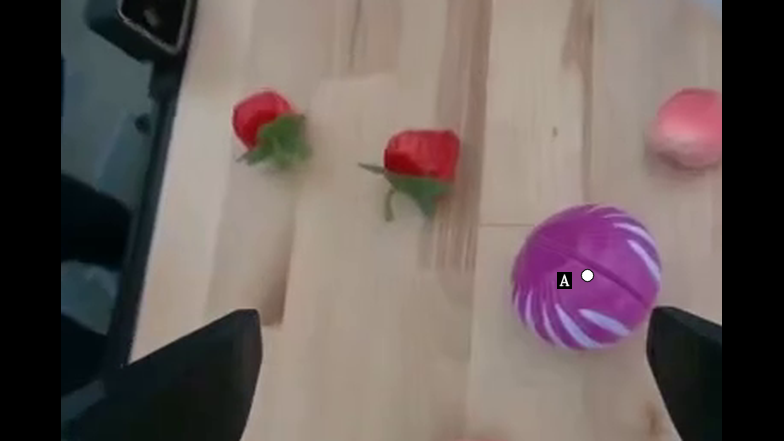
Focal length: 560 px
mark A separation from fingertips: 88 mm
